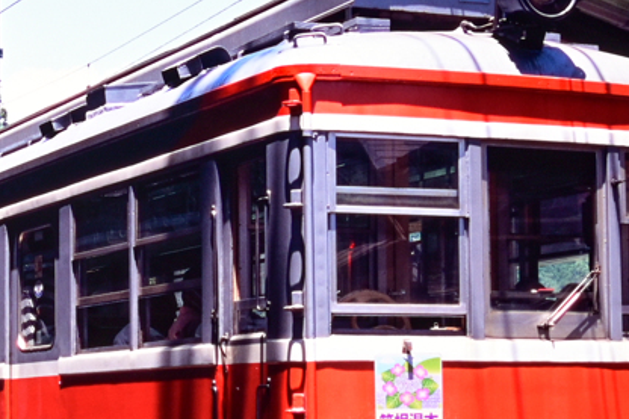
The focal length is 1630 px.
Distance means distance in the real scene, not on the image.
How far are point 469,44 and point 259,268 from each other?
136cm

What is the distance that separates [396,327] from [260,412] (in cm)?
66

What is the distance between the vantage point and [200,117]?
23.6 ft

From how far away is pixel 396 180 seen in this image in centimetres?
682

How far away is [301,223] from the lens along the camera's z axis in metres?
6.57

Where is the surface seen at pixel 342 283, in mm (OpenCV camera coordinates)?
(113, 301, 6648)

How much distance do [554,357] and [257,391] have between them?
1.28 m

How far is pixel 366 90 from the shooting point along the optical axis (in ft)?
22.2

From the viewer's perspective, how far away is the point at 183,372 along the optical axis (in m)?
7.21

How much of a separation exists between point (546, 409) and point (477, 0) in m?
1.95

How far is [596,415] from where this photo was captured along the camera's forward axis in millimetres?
7022

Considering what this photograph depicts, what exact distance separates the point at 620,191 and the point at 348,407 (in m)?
1.64

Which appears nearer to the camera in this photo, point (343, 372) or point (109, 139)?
point (343, 372)

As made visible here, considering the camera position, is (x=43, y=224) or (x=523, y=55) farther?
(x=43, y=224)

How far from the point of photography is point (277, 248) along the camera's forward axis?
6636mm

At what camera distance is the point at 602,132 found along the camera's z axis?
7237mm

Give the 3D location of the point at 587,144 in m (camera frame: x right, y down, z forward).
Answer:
(1.17, -0.28, 7.21)

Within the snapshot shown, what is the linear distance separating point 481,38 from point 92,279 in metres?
2.26

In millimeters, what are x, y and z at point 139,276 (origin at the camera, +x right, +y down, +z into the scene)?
(-817, 310, 7612)

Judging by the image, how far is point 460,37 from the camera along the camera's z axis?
729 centimetres

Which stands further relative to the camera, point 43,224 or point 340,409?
point 43,224
